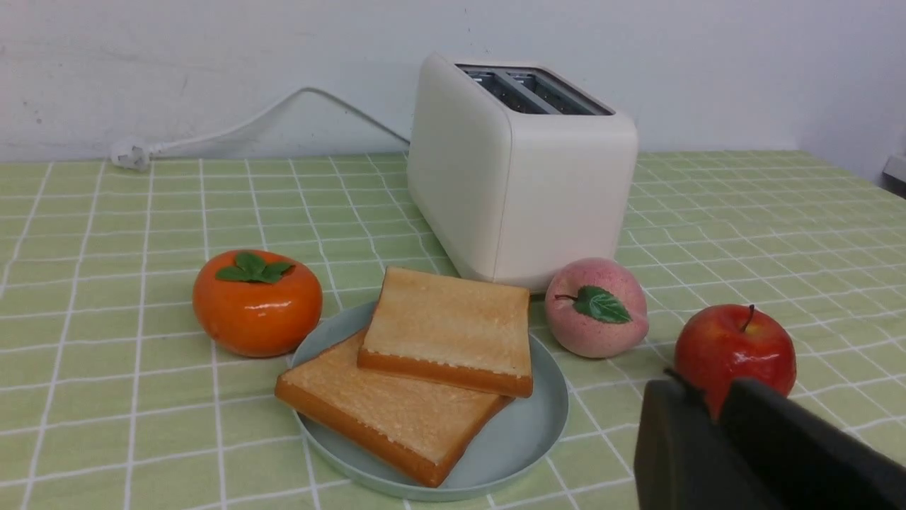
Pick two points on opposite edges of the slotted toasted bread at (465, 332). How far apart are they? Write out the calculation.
Real size ≈ 10.7 cm
Edges: (373, 316), (528, 344)
Apparent size = √((528 - 373)² + (344 - 316)²) = 158 px
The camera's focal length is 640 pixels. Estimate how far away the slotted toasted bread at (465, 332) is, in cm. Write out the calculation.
Distance = focal length · real size / apparent size = 640 · 10.7 / 158 = 43.3 cm
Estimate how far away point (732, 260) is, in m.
0.713
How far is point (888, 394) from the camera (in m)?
0.542
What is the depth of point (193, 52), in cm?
67.6
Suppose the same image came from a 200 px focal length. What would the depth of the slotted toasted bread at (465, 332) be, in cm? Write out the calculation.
Distance = focal length · real size / apparent size = 200 · 10.7 / 158 = 13.5 cm
